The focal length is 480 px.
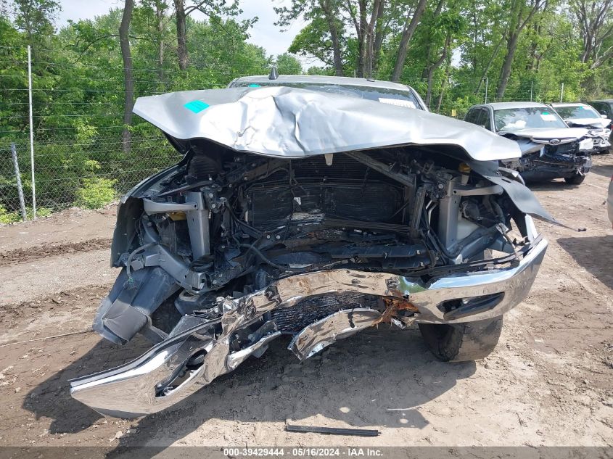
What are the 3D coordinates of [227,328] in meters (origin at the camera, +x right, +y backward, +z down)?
(-0.43, -2.58, 0.54)

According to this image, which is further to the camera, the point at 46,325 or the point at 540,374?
the point at 46,325

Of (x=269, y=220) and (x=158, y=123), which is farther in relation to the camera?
(x=269, y=220)

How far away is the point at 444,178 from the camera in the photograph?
10.0 ft

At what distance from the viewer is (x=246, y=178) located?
321 centimetres

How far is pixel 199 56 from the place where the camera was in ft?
68.3

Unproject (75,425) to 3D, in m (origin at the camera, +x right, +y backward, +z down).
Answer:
(-1.42, -2.92, 1.20)

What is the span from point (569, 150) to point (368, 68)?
798 centimetres

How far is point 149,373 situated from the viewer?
7.57 ft

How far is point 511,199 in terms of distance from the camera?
118 inches

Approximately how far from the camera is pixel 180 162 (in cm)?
357

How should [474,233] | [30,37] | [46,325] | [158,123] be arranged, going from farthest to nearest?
[30,37]
[46,325]
[474,233]
[158,123]

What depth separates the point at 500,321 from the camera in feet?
10.7

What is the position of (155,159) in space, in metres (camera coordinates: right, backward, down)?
(-3.19, -10.08, -1.47)

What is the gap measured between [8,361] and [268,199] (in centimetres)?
243

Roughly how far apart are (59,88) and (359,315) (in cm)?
1005

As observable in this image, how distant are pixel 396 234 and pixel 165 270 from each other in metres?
1.66

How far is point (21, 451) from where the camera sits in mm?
2682

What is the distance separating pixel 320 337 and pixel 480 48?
23.8 metres

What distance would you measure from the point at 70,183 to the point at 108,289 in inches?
187

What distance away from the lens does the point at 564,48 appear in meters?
28.0

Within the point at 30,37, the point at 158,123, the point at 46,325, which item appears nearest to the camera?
the point at 158,123

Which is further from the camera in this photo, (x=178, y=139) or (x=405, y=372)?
(x=405, y=372)
